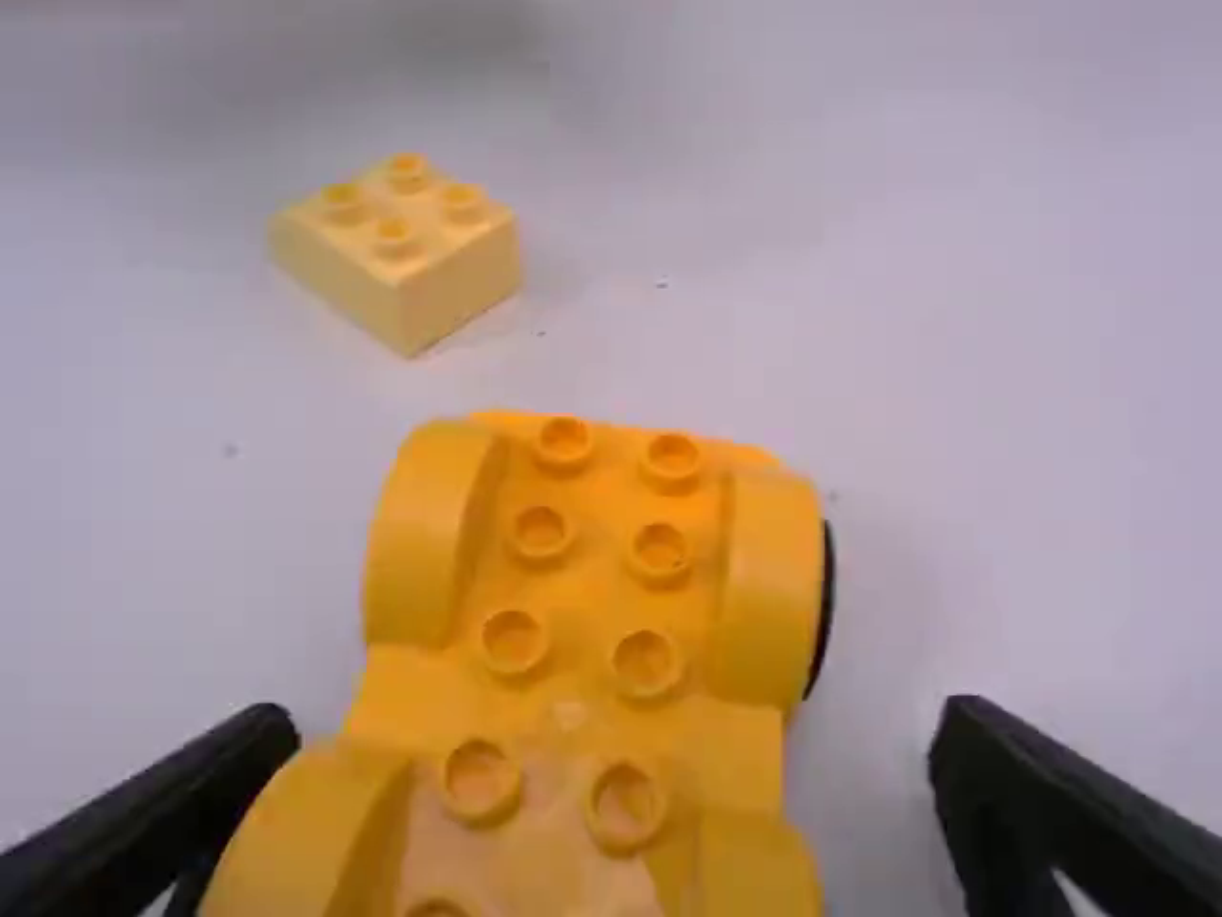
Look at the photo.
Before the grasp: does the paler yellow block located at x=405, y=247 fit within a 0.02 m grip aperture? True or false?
False.

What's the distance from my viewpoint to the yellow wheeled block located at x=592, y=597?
Roughly 9.6 cm.

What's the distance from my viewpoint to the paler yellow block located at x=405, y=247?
Roughly 14.4 cm.

